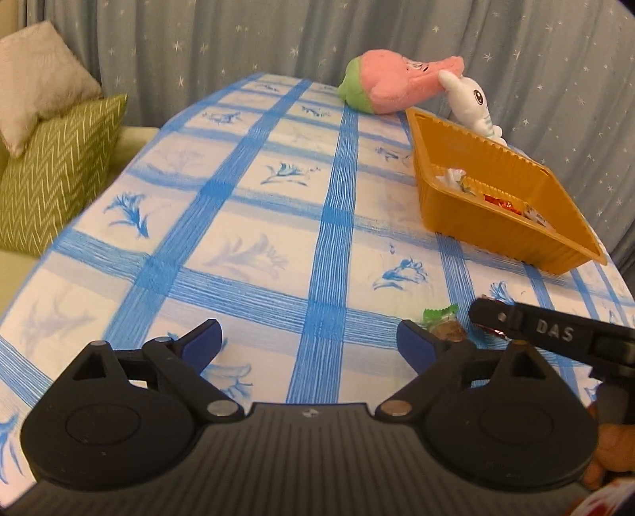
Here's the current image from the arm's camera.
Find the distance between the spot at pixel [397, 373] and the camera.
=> roughly 0.167 m
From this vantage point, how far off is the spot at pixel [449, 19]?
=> roughly 0.478 m
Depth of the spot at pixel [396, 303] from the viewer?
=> roughly 0.208 m
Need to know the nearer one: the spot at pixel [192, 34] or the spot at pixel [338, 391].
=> the spot at pixel [338, 391]
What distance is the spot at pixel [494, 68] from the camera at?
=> roughly 0.556 m
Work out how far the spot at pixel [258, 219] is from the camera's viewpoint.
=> roughly 0.245 m
